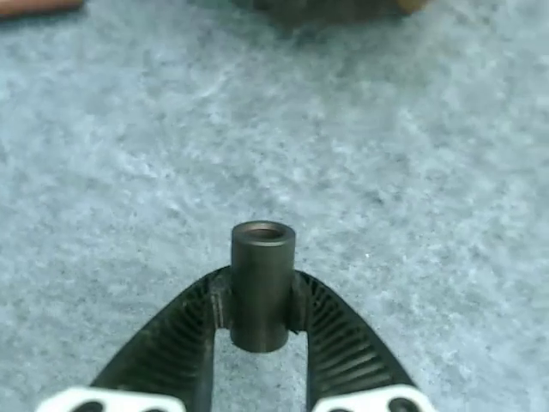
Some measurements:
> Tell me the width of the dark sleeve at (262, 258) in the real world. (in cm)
Around 1.7 centimeters across.
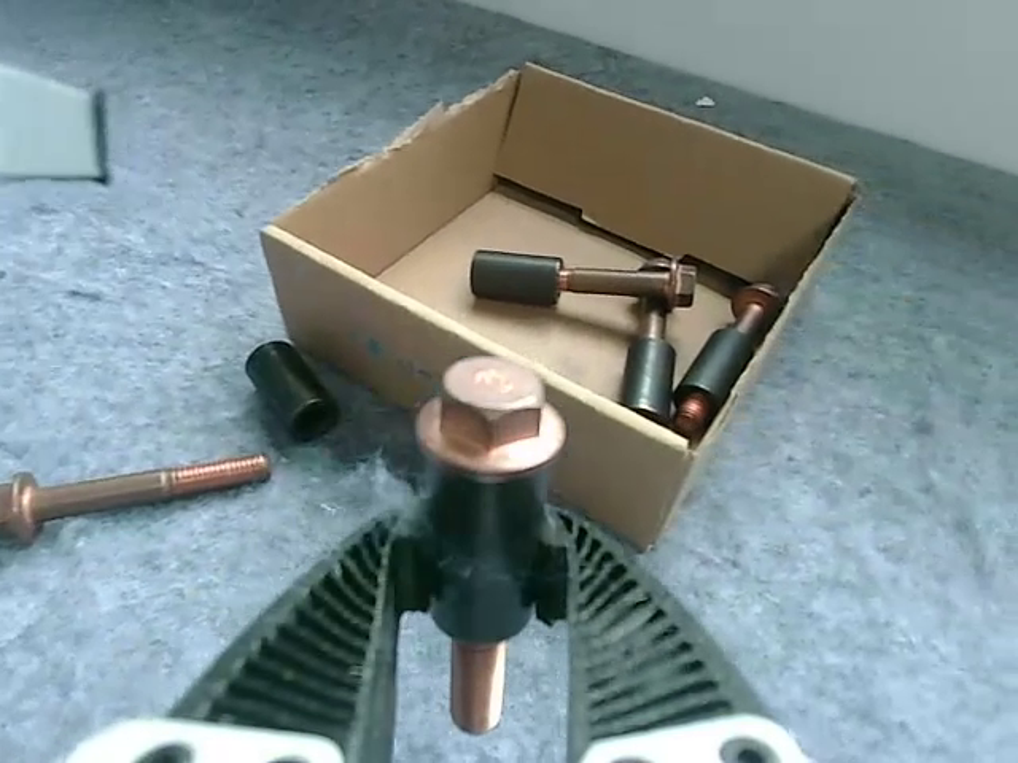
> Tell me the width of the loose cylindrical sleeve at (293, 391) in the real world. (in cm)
Around 2.0 centimeters across.
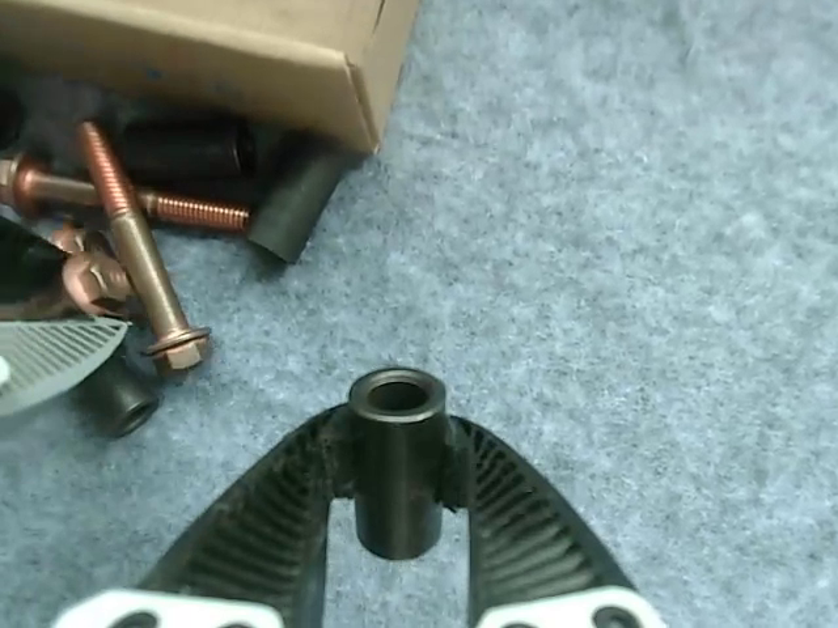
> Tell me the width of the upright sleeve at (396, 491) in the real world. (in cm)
Around 1.9 centimeters across.
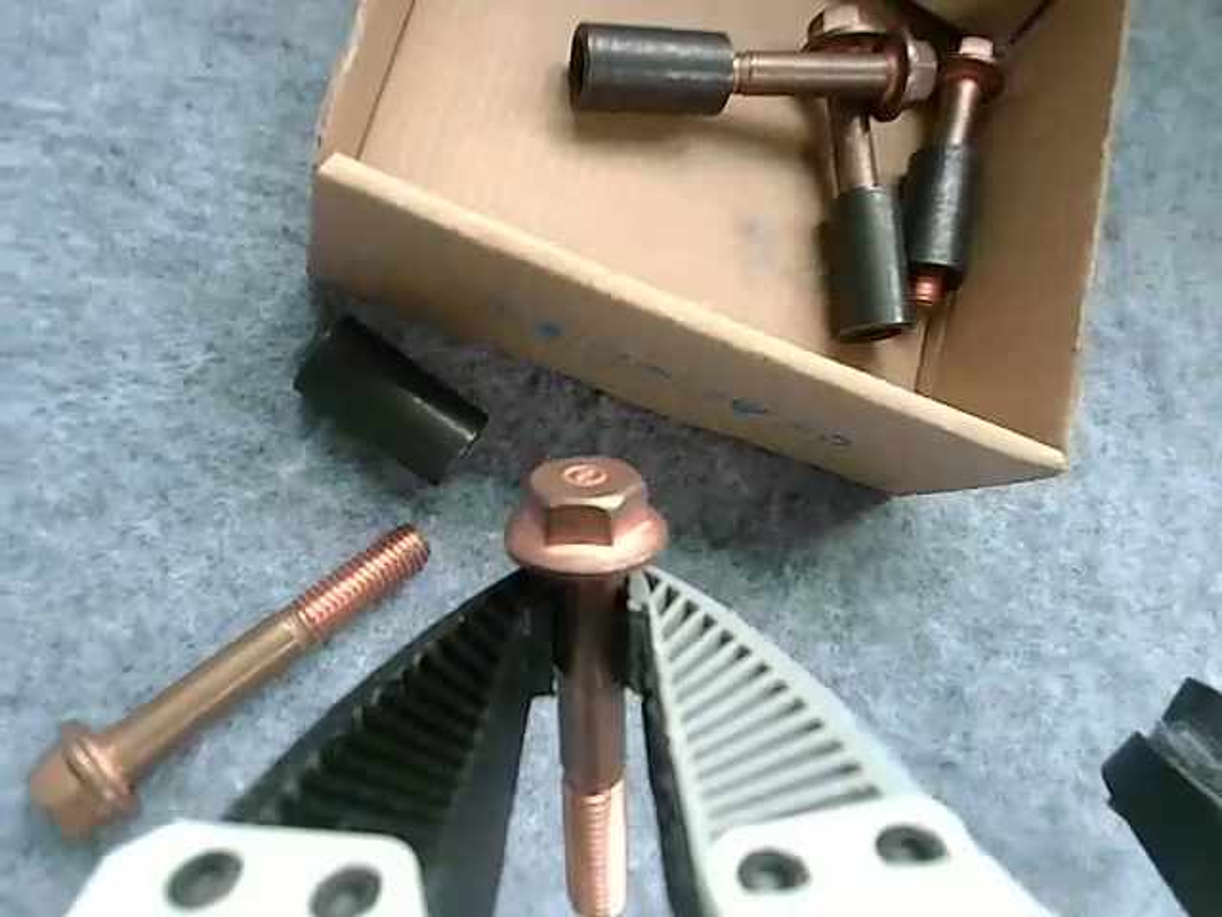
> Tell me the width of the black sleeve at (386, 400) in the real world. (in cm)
Around 1.8 centimeters across.
